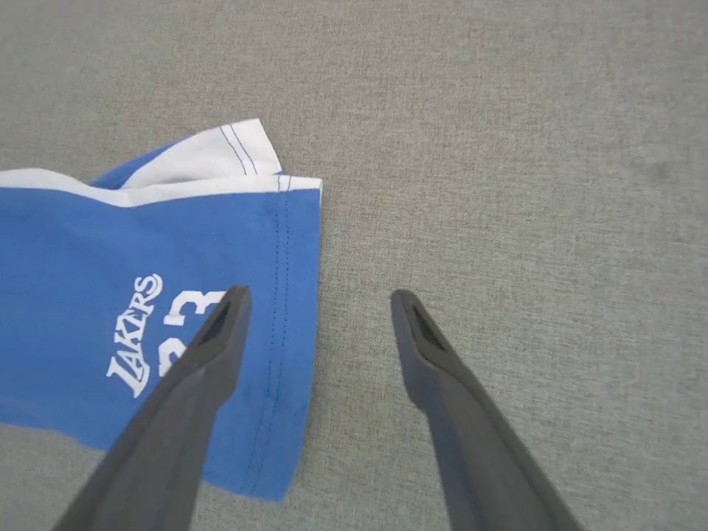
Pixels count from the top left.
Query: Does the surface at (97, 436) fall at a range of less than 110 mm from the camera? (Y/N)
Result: N.
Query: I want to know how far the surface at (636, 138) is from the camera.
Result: Somewhere near 15.9 cm.
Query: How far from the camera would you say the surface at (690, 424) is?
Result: The depth is 13.6 cm.
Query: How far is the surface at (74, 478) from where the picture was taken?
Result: The surface at (74, 478) sits about 16.0 cm away.
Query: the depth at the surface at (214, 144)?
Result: That's 16.9 cm.
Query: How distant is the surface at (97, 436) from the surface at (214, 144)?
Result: Close to 14.5 cm.
